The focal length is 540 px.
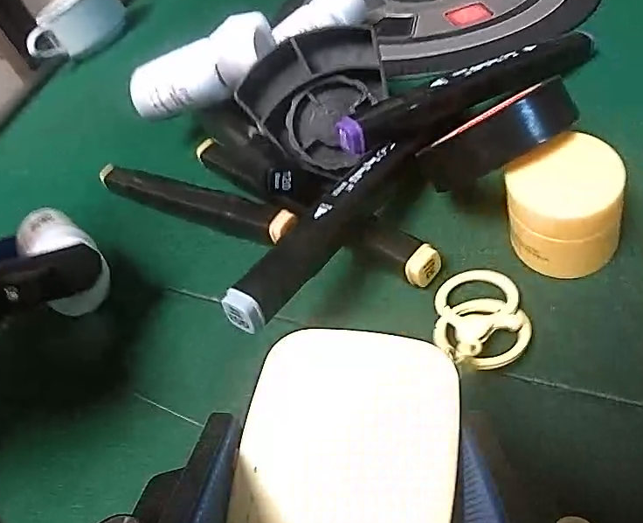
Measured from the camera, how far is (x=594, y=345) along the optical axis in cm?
15.0

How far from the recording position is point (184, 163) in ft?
0.941

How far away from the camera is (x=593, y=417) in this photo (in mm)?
137

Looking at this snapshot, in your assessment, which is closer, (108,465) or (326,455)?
(326,455)

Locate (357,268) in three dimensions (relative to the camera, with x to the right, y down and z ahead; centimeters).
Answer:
(1.3, 0.3, 20.0)

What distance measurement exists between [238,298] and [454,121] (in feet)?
0.378

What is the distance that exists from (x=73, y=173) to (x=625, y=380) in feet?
1.112

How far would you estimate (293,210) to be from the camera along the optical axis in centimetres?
21.4

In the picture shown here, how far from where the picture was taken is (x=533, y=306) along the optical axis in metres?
0.166

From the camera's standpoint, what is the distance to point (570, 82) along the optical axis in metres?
0.224

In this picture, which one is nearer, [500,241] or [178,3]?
[500,241]

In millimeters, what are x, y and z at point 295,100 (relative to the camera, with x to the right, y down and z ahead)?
(-11, -67, 216)

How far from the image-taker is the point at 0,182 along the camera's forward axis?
386 millimetres

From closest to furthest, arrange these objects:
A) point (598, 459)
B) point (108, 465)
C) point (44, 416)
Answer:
point (598, 459) < point (108, 465) < point (44, 416)

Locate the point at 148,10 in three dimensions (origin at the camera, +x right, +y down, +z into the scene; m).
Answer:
(-0.185, -0.268, 0.508)

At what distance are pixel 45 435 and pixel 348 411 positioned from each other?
0.163 m

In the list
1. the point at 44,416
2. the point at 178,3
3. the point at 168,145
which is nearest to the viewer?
the point at 44,416

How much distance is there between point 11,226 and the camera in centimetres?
33.0

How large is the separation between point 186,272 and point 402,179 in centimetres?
10.1

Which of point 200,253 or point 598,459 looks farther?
point 200,253

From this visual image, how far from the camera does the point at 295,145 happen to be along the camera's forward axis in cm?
21.8

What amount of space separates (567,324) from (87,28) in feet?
1.619

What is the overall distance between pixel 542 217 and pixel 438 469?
0.281 feet
